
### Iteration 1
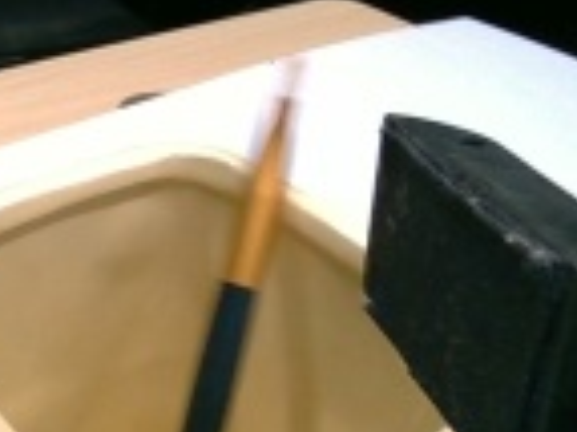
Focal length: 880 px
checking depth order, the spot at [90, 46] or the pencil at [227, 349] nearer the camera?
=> The pencil at [227, 349]
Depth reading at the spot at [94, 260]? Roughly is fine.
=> About 17 cm
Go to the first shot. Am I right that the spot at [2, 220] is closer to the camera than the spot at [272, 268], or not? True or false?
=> True

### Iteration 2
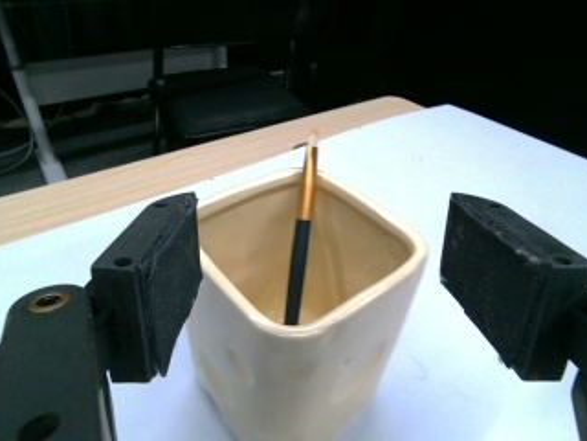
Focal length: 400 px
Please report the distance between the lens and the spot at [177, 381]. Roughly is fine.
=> About 22 cm
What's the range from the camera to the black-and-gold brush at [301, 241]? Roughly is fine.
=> About 19 cm
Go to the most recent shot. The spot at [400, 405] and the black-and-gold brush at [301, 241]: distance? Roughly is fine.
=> About 11 cm
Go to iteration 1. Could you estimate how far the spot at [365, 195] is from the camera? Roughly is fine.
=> About 39 cm
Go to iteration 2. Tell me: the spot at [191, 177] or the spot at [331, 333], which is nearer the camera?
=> The spot at [331, 333]
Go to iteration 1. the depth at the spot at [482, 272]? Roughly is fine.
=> About 9 cm
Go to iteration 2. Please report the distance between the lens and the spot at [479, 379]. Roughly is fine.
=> About 23 cm
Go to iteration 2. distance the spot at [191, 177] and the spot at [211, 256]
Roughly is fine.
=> About 25 cm
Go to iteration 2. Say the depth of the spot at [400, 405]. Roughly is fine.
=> About 22 cm
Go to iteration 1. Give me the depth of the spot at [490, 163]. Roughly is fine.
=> About 10 cm
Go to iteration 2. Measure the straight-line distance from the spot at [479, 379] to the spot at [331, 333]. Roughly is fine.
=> About 16 cm
